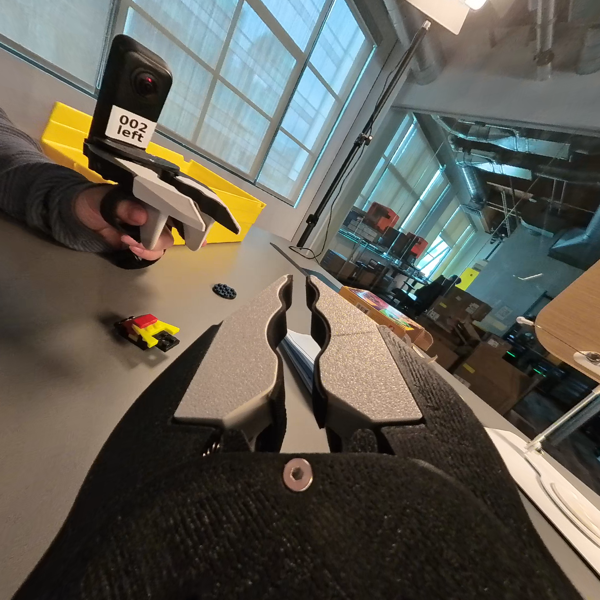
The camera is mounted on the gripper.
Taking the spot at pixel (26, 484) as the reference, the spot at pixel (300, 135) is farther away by 3.02 metres.
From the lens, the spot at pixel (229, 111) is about 2.57 metres away.
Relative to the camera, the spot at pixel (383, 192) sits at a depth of 4.59 metres.
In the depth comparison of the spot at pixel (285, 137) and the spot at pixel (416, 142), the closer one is the spot at pixel (285, 137).
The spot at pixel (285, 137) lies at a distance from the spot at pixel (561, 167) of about 3.51 metres.
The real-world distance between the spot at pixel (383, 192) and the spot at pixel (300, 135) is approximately 2.11 metres.
